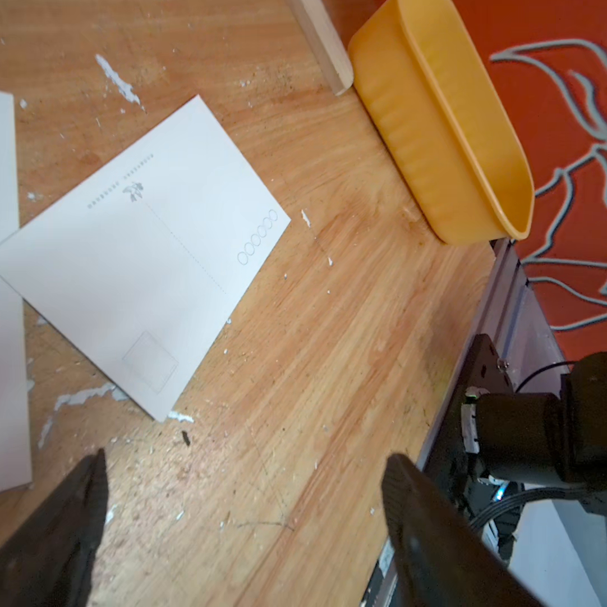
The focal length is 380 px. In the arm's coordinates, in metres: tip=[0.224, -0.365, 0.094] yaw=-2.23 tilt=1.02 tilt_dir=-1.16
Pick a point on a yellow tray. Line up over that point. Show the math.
Yellow tray: at (442, 107)
Spot straight below the gripper: (126, 452)
Error right in the picture ≈ 0.207 m
Error up in the picture ≈ 0.231 m
Picture right, in the arm's axes = (cos(yaw), sin(yaw)) = (cos(-2.23), sin(-2.23)) = (-0.612, -0.790)
Picture up, in the arm's axes = (-sin(yaw), cos(yaw)) = (0.790, -0.612)
Move = error right * picture right + error up * picture up = 0.207 * (-0.612, -0.790) + 0.231 * (0.790, -0.612) = (0.056, -0.305) m
New position = tip + move = (0.224, -0.365) + (0.056, -0.305) = (0.280, -0.670) m
Distance to move = sqrt(0.056^2 + (-0.305)^2) = 0.310 m
Lined up before the move (within 0.02 m)? 0.310 >= 0.02, so no
